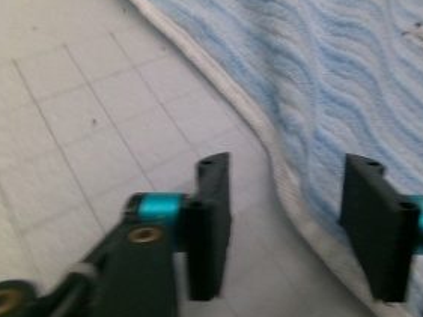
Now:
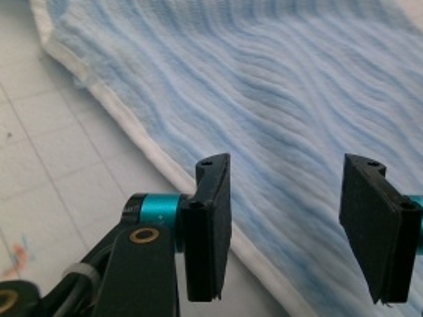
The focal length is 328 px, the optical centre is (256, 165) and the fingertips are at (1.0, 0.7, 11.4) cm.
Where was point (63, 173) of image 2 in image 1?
[155, 164]
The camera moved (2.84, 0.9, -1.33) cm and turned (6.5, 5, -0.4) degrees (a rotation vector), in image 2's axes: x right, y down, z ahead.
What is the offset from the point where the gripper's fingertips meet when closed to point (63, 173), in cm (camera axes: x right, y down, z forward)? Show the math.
In image 1: (155, 164)
Lens distortion: small
Corrected for the turn = (155, 164) rotated by (-6.5, -5, 0.4) degrees = (122, 201)
Shift in x = 122 - 63 = 59 px
Pixels from centre = 122 - 256 = -134 px
Depth = (focal length * move right - pixels from centre * move ahead) / shift = (328 * 2.84 - (-134) * (-1.33)) / 59 = (931.52 - 178.22) / 59 = 753.3 / 59 = 12.8 cm
Right of the camera = (x - centre x) * depth / focal length = (63 - 256) * 12.8 / 328 = -7.5 cm
Down from the camera = (y - centre y) * depth / focal length = (173 - 165) * 12.8 / 328 = 0.3 cm
Offset = (right, down, depth) - fingertips = (-7.5, 0.3, 12.8) - (1.0, 0.7, 11.4) = (-8.5, -0.4, 1.4) cm
Would the fingertips close on that exact spot? no
